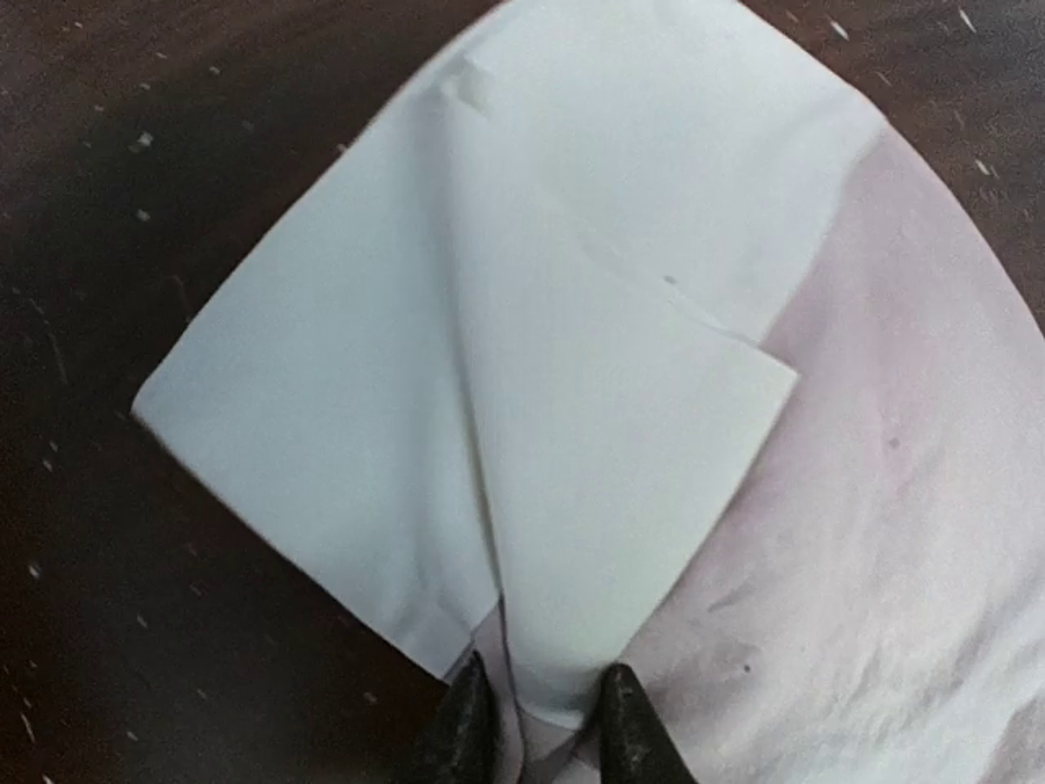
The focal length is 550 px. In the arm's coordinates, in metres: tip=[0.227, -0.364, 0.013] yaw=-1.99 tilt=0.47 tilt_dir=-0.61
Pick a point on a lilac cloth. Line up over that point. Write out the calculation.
Lilac cloth: at (846, 636)
Where the gripper would land: (543, 688)
Error right in the image ≈ 0.064 m
Error up in the image ≈ 0.004 m
Image right, in the arm's axes = (cos(yaw), sin(yaw)) = (cos(-1.99), sin(-1.99)) = (-0.407, -0.913)
Image up, in the arm's axes = (-sin(yaw), cos(yaw)) = (0.913, -0.407)
Move = error right × image right + error up × image up = 0.064 × (-0.407, -0.913) + 0.004 × (0.913, -0.407) = (-0.022, -0.060) m
Goal = tip + move = (0.227, -0.364) + (-0.022, -0.060) = (0.205, -0.424) m
Distance to move = √((-0.022)² + (-0.060)²) = 0.064 m
Lined up before moving (within 0.02 m)? 0.064 ≥ 0.02, so no
